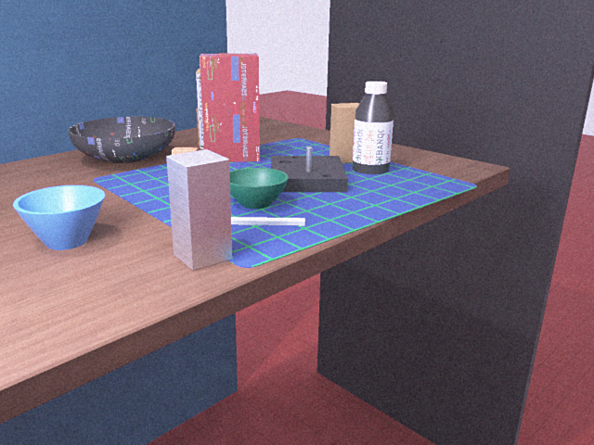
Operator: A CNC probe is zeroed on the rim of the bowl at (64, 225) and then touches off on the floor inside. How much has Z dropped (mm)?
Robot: Approximately 47 mm.
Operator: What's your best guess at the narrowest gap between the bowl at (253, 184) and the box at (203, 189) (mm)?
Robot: Approximately 93 mm.
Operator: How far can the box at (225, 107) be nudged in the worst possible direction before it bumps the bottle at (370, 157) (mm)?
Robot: Approximately 146 mm.
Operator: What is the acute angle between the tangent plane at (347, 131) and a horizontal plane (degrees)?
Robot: Approximately 90°.
